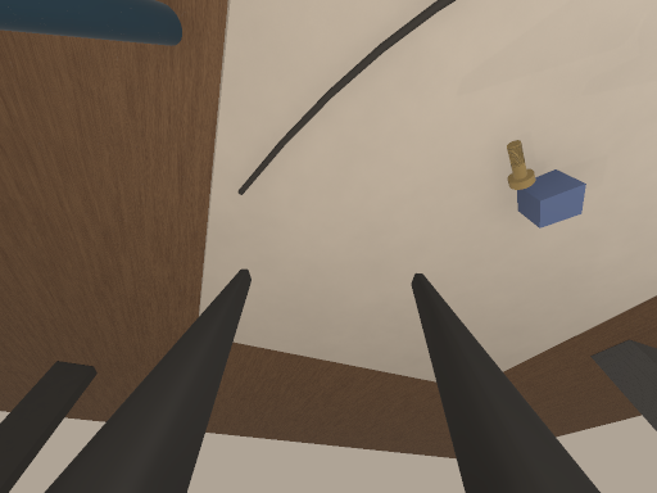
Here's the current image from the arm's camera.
Input: Closer to the jaws, the spot at <229, 49> or is it the bolt?
Output: spot at <229, 49>
Input: how far forward along the approach axis is the cube relative to the finger tips
I need it in inches.
Output: 4.3
Input: Please say if the spot at <490, 121> is on the left or right of the tool.
Output: right
Input: Moving forward 9 in along where it's aimed, does the hand stay short of the spot at <313, 268>?
Output: No.
Input: Would a 11 in advance of the TCP along its approach vector fall short of the spot at <490, 121>?
Output: No.
